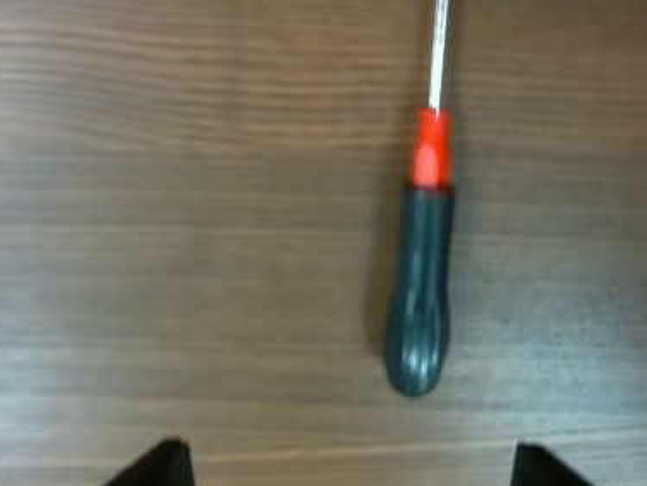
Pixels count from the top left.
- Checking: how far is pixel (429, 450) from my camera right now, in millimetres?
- It's about 224 millimetres away.
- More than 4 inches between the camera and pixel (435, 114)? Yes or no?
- Yes.
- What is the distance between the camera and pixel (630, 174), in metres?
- Pixel (630, 174) sits about 0.189 metres away.
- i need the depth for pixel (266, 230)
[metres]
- 0.191 metres or so.
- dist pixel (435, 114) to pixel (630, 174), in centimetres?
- roughly 7.7 centimetres
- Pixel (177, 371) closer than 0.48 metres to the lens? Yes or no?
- Yes.
